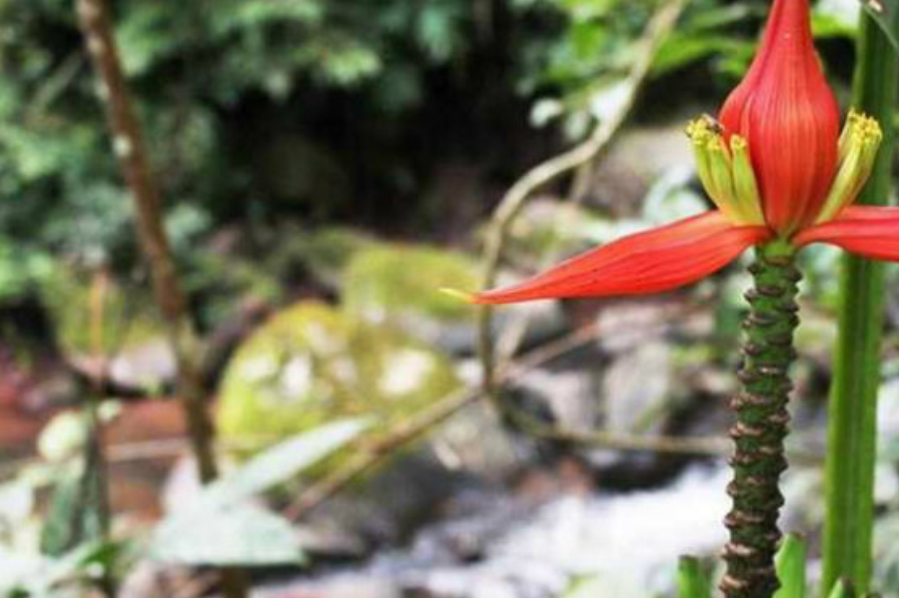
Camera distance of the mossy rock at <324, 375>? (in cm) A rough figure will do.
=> About 459 centimeters.
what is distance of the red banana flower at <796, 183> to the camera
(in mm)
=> I'd say 585 millimeters.
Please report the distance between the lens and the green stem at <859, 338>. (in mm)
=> It's 763 millimeters away.
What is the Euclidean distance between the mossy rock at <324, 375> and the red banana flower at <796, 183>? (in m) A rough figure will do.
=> It comes to 4.05 meters.
